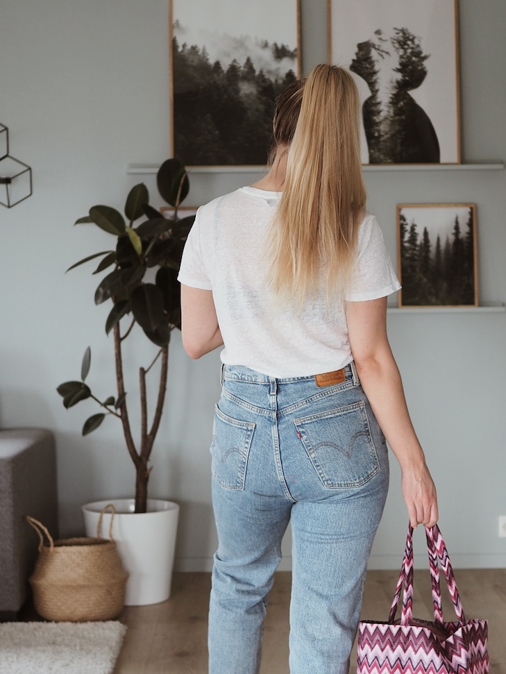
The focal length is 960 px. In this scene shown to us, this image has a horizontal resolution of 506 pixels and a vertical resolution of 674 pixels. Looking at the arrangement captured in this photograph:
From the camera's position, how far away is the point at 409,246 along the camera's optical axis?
12.2 feet

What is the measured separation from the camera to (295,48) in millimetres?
3664

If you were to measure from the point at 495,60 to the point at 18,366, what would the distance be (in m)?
2.20

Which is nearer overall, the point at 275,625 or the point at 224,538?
the point at 224,538

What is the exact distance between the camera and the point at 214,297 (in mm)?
1834

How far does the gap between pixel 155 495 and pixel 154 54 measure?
1720mm

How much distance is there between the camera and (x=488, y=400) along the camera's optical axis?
3.77 m

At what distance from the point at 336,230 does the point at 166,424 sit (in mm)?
2223

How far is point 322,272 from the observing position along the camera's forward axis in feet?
5.57

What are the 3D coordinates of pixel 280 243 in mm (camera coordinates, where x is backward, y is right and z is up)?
(-1685, 49, 164)

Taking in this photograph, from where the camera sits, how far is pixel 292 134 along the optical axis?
1.78m

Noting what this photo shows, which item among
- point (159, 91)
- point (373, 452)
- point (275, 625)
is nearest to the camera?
point (373, 452)

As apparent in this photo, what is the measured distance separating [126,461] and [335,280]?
2284 millimetres

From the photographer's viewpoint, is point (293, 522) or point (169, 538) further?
point (169, 538)

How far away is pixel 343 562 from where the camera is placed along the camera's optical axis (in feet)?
5.75

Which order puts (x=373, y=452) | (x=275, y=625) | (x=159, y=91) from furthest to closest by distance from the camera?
1. (x=159, y=91)
2. (x=275, y=625)
3. (x=373, y=452)

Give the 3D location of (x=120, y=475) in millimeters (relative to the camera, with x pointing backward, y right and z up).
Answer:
(-3805, -523, -549)

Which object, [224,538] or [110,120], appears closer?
[224,538]

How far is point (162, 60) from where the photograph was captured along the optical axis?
3706mm

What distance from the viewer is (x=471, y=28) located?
3683mm

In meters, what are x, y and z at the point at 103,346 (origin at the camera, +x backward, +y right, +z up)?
(-3.77, -0.58, -0.04)

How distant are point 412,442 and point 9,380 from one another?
237cm

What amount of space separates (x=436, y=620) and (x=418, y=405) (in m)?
2.04
